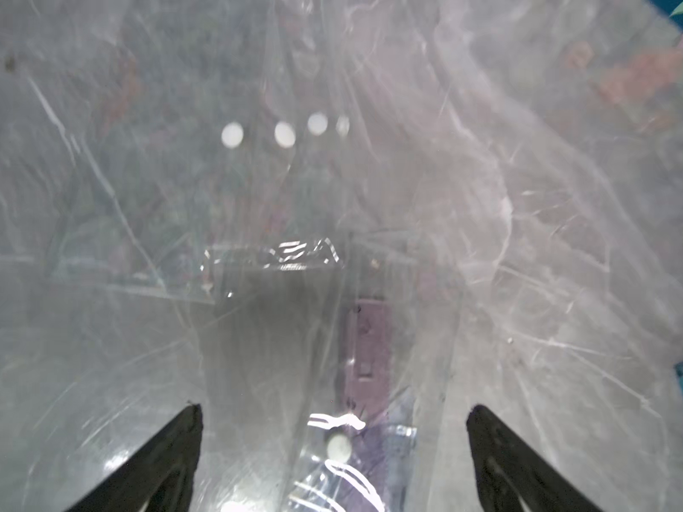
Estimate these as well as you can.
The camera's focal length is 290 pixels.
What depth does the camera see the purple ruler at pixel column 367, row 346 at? About 17.0 centimetres from the camera.
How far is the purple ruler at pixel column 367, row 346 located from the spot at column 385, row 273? roughly 4.3 centimetres
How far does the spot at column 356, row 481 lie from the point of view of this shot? It's about 15.5 centimetres away.
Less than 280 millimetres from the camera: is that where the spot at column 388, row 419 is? Yes
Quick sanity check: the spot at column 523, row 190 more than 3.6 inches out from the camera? Yes
